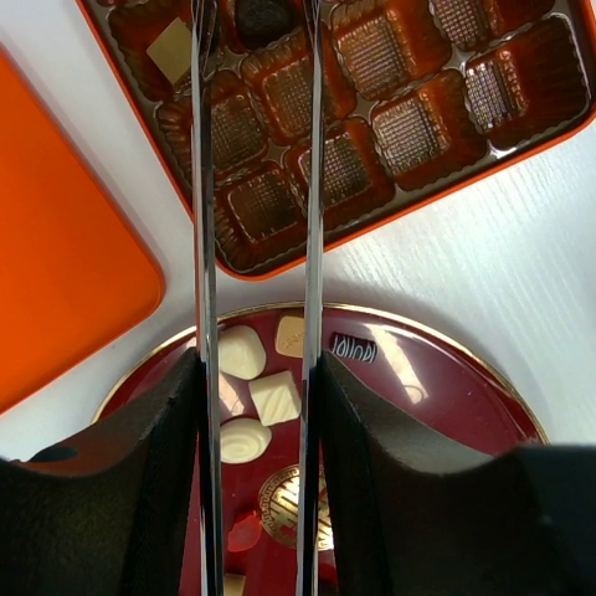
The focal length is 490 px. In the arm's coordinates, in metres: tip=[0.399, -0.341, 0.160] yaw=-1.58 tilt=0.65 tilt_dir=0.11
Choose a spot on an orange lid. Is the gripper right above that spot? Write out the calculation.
Orange lid: at (10, 270)
Spot straight below the gripper: (282, 275)
Error right in the image ≈ -0.168 m
Error up in the image ≈ 0.001 m
Image right, in the arm's axes = (cos(yaw), sin(yaw)) = (cos(-1.58), sin(-1.58)) = (-0.009, -1.000)
Image up, in the arm's axes = (-sin(yaw), cos(yaw)) = (1.000, -0.009)
Move = error right × image right + error up × image up = -0.168 × (-0.009, -1.000) + 0.001 × (1.000, -0.009) = (0.003, 0.168) m
Goal = tip + move = (0.399, -0.341) + (0.003, 0.168) = (0.402, -0.173) m
Distance to move = √(0.003² + 0.168²) = 0.168 m
Lined up (within 0.02 m)? 0.168 ≥ 0.02, so no
